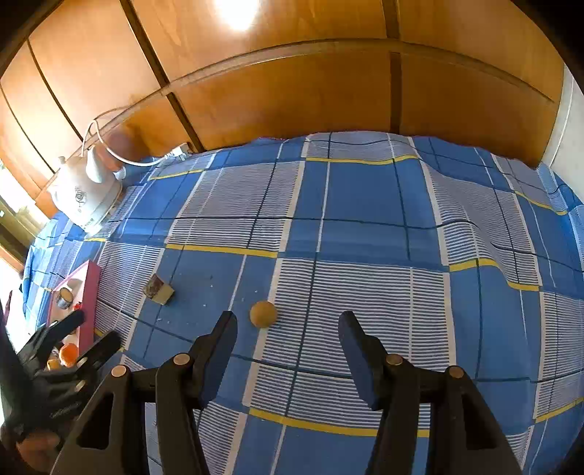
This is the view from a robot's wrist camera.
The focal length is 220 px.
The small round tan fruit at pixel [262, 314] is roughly twenty-five millimetres across.
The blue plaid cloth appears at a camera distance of one hundred seventy-nine millimetres.
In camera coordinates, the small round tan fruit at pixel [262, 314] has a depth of one hundred eighty-seven millimetres.
